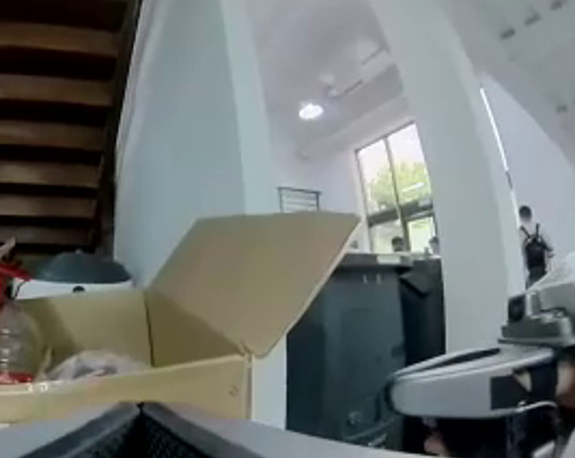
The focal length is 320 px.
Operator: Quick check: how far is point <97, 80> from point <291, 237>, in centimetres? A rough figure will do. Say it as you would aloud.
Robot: One hundred fifty-six centimetres
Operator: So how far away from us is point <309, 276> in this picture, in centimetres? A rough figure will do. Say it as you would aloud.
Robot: Forty-eight centimetres
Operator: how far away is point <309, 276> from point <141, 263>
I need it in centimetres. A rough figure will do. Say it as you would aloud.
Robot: One hundred twenty-nine centimetres
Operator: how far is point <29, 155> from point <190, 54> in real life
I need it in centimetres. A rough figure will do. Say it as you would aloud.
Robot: One hundred thirty-one centimetres
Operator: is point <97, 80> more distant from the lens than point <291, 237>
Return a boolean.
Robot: True
